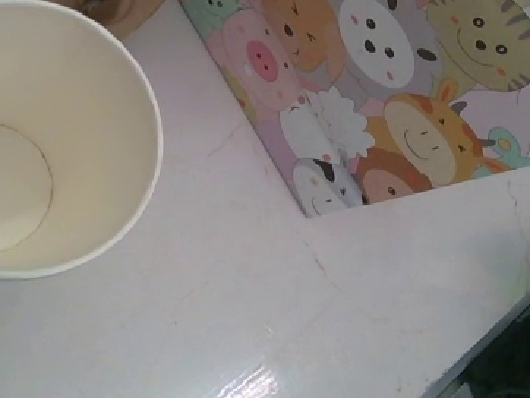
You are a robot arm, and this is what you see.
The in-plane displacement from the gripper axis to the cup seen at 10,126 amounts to 12 centimeters left and 5 centimeters down.
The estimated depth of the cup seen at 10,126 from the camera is 27 centimeters.
